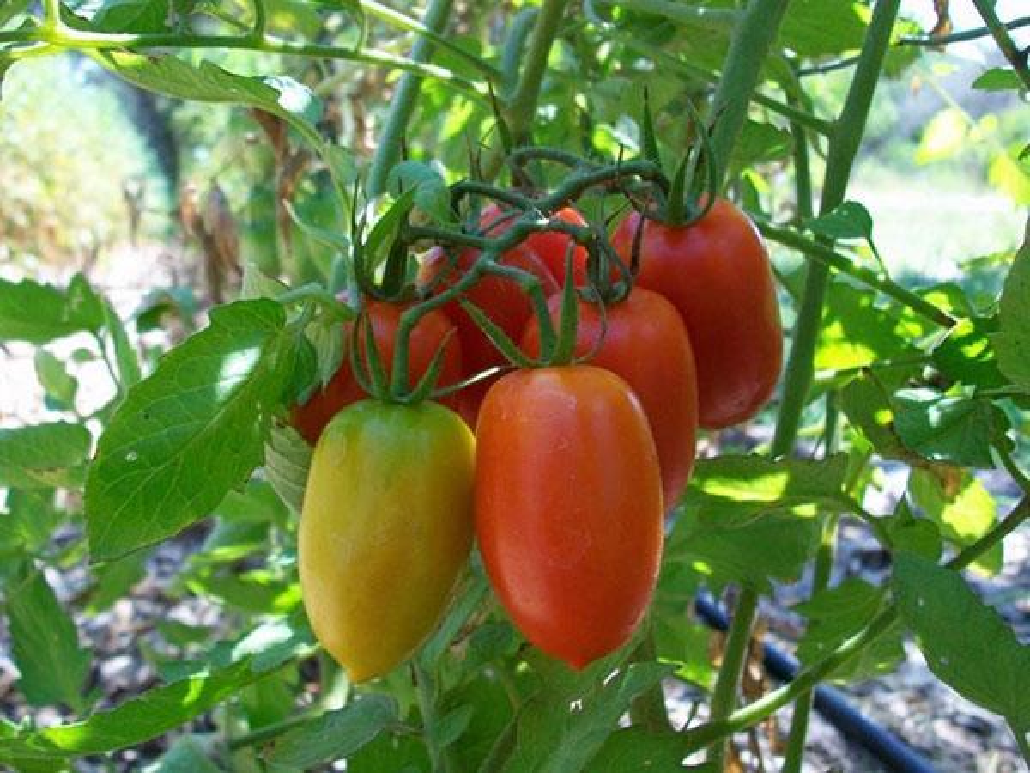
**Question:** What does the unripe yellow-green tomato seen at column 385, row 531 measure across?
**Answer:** approximately 4.0 cm

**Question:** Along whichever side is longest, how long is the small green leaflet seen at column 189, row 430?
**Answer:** approximately 7.4 cm

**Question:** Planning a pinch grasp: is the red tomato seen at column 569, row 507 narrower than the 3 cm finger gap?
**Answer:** no

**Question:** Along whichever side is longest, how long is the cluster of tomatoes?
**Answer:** approximately 13.9 cm

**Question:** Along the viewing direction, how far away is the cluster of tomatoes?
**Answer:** approximately 44.1 cm

